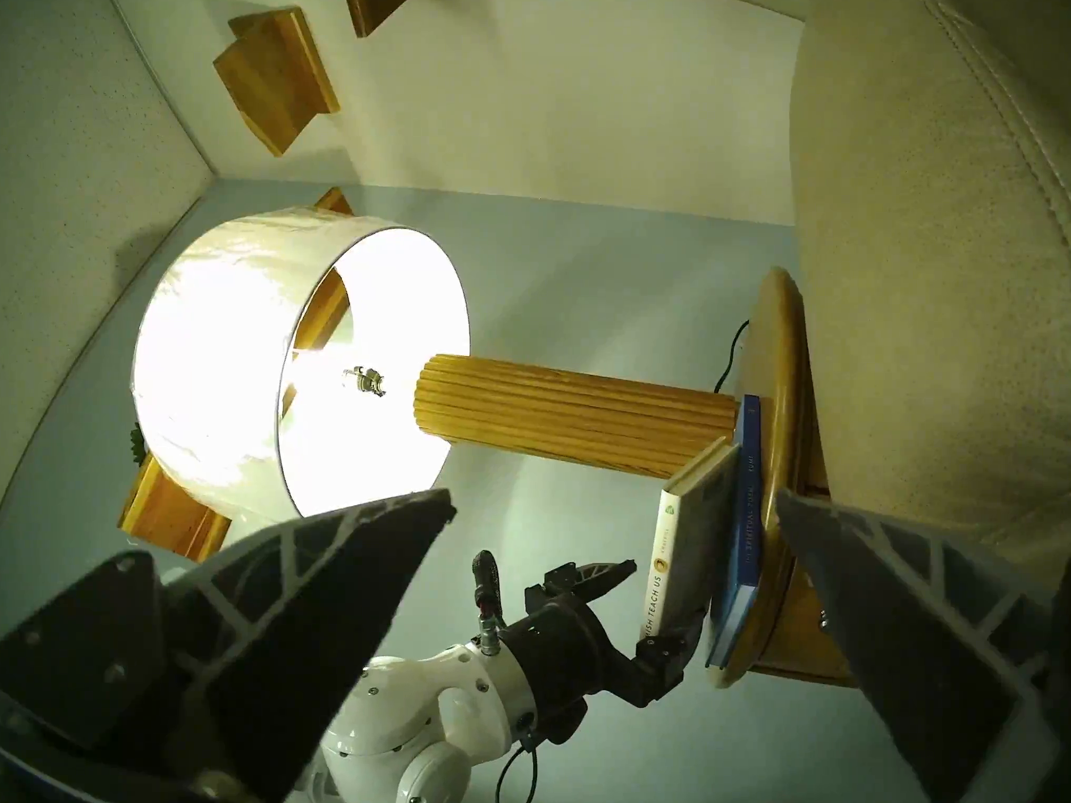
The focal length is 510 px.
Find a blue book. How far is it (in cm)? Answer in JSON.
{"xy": [738, 586], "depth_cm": 34.4}
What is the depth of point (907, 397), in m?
0.159
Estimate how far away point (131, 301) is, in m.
1.367
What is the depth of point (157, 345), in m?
0.531
